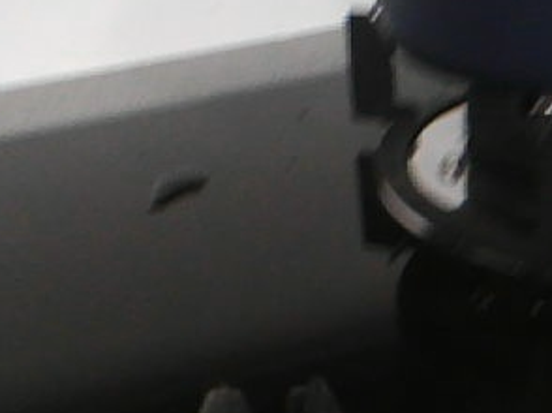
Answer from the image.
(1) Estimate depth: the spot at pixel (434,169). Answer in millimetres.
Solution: About 360 mm.
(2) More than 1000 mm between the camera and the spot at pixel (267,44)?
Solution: Nope
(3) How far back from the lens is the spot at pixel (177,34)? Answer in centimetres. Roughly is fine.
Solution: It's 56 cm away.
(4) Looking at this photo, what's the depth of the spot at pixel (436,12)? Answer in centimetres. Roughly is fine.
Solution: It's 29 cm away.
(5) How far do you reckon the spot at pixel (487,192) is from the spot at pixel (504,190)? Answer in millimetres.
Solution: It comes to 8 mm.
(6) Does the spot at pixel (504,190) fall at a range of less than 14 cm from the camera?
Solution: Nope
